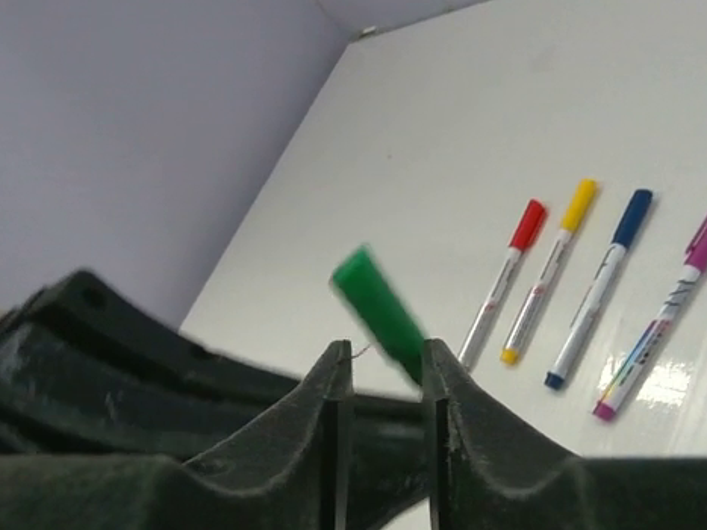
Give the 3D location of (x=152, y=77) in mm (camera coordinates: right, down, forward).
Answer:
(-240, -223, 733)

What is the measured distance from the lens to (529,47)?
1.848 ft

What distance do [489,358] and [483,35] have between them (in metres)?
0.39

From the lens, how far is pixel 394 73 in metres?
0.72

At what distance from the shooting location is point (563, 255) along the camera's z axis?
39.7 centimetres

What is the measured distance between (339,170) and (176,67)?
9.89 inches

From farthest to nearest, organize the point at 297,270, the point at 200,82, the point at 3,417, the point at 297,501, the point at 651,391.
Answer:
the point at 200,82
the point at 297,270
the point at 651,391
the point at 3,417
the point at 297,501

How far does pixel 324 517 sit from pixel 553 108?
46.0cm

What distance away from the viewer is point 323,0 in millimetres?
860

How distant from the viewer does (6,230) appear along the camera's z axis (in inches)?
25.72

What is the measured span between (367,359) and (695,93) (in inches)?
12.13

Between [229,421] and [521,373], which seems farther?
[521,373]

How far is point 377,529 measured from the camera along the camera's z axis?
166 millimetres

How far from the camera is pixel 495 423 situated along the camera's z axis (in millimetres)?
90

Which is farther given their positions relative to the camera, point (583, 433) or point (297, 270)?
point (297, 270)

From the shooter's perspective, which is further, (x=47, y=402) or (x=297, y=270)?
(x=297, y=270)

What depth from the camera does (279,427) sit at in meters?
0.09

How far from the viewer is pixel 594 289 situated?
0.36m

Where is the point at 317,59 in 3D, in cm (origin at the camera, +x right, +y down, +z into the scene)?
(-5.1, -29.5, 87.1)

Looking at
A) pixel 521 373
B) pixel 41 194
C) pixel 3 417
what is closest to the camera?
pixel 3 417

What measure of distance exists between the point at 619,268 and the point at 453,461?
1.024 feet

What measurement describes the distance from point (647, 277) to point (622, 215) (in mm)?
55

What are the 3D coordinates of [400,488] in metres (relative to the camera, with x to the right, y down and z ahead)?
(0.013, 0.062, 0.162)
